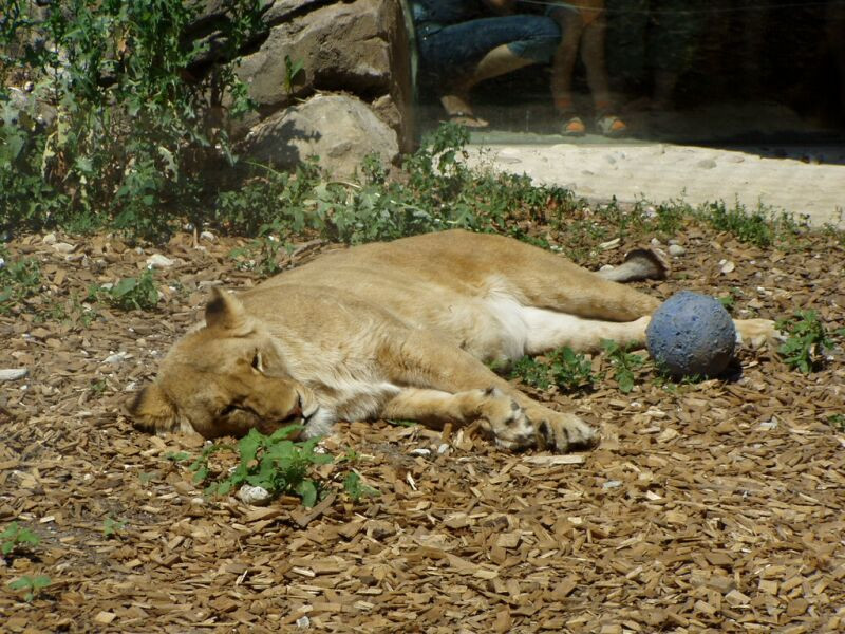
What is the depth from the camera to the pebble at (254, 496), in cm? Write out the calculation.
Edge pixels: (237, 493), (271, 497)
Actual size across the view ≈ 14.4 cm
Size in the image = √((271 − 237)² + (497 − 493)²) = 34 px
Focal length ≈ 2190 px
Depth = focal length × actual size ÷ size in the image = 2190 × 14.4 ÷ 34 = 927.5 cm
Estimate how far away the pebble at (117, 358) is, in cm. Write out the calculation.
Edge pixels: (102, 362), (132, 355)
Actual size across the view ≈ 16.8 cm
Size in the image = √((132 − 102)² + (362 − 355)²) = 31 px
Depth = focal length × actual size ÷ size in the image = 2190 × 16.8 ÷ 31 = 1186.8 cm
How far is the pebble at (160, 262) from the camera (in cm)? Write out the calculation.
Edge pixels: (146, 261), (174, 261)
Actual size across the view ≈ 19.8 cm
Size in the image = 174 − 146 = 28 px
Depth = focal length × actual size ÷ size in the image = 2190 × 19.8 ÷ 28 = 1548.6 cm
